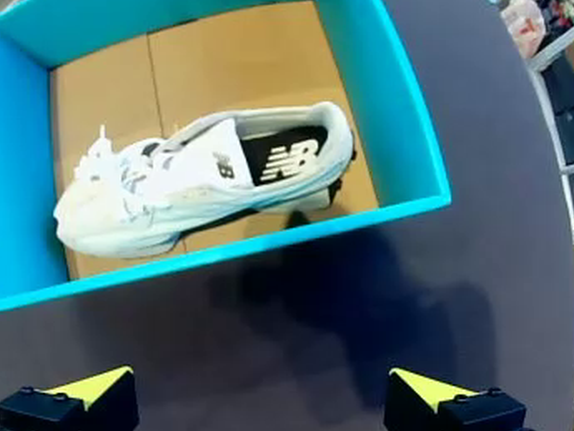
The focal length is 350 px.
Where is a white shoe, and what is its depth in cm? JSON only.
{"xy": [188, 182], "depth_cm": 25.4}
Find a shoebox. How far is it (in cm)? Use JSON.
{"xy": [207, 39], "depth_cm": 35.9}
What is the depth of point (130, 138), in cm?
35.9
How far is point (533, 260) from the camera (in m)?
0.364
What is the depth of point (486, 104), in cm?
36.5
